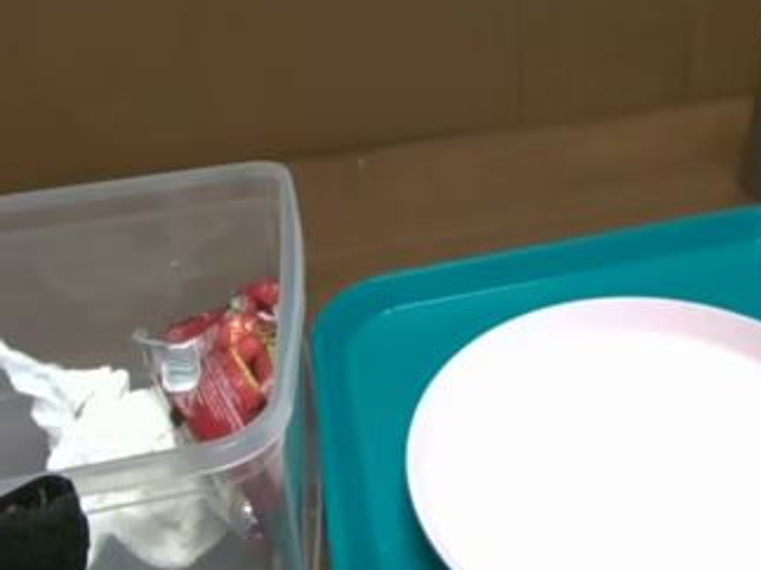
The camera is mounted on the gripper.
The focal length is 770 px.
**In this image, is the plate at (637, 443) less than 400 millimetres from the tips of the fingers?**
yes

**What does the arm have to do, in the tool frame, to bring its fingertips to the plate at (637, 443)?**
74 millimetres right, 135 millimetres down, 173 millimetres forward

